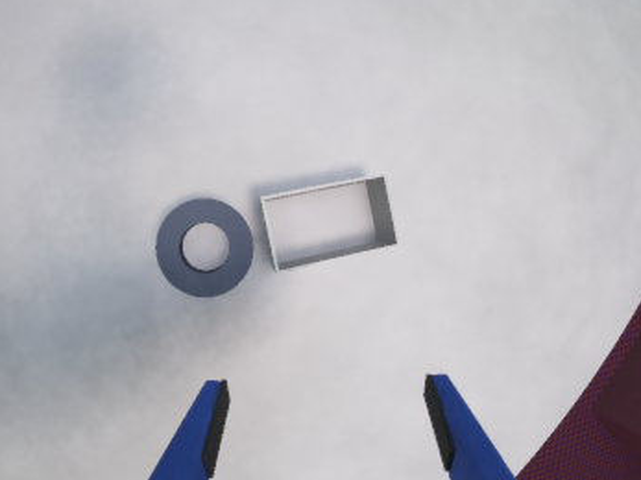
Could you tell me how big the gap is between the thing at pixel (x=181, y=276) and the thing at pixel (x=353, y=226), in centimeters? about 0.9 centimetres
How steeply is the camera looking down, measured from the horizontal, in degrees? about 79 deg
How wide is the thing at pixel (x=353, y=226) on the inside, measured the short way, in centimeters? about 4.2 centimetres
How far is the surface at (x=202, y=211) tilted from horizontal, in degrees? about 0 deg
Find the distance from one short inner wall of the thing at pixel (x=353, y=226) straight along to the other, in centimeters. about 7.4 centimetres
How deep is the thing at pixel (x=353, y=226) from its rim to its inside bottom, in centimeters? about 4.1 centimetres
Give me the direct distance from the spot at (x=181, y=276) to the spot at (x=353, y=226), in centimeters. about 12.1 centimetres
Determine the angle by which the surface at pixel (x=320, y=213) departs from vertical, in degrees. about 90 deg
